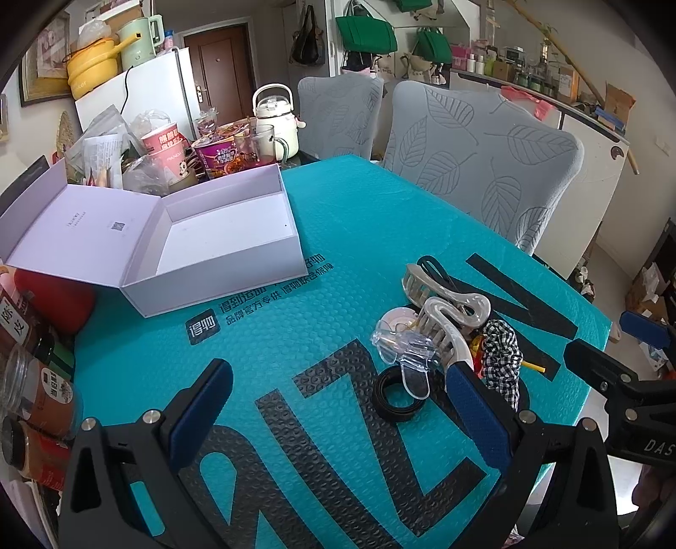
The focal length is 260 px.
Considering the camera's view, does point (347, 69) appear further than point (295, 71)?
No

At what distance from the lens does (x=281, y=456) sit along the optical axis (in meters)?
0.168

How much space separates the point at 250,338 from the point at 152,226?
0.850 feet

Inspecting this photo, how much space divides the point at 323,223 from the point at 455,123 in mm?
383

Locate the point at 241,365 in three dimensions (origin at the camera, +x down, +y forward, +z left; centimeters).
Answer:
(7.5, 22.3, 8.8)

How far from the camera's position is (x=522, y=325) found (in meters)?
0.228

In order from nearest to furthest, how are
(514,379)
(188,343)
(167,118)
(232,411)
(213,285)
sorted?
1. (514,379)
2. (232,411)
3. (188,343)
4. (213,285)
5. (167,118)

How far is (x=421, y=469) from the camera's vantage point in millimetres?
154

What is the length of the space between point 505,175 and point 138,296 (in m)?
0.618

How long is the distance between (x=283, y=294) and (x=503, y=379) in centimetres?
22.9

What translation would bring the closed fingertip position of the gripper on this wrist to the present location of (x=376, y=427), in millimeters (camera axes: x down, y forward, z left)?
(77, 51, -32)

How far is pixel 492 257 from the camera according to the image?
0.295 meters

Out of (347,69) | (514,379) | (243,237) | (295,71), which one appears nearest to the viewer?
(514,379)

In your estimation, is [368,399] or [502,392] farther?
[368,399]

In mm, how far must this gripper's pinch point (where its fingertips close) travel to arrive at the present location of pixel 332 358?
99

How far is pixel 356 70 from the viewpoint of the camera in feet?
4.623

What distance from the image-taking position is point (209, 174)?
51.0 cm

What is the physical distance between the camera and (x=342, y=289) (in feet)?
0.917

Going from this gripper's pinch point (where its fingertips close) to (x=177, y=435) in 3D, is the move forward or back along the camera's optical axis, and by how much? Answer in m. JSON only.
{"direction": "back", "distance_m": 0.073}

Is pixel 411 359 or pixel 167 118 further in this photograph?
pixel 167 118

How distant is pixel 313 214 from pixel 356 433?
0.306 m

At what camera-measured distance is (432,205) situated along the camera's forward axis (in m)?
0.376

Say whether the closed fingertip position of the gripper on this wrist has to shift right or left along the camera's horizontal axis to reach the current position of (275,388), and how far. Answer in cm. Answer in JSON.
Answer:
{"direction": "left", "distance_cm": 5.2}

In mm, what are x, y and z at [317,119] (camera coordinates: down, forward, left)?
(-611, 812, 69)

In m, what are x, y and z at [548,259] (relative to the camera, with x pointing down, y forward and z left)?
(-0.157, 1.195, -1.301)

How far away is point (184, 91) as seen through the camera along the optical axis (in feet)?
2.215

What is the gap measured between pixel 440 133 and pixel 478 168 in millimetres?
116
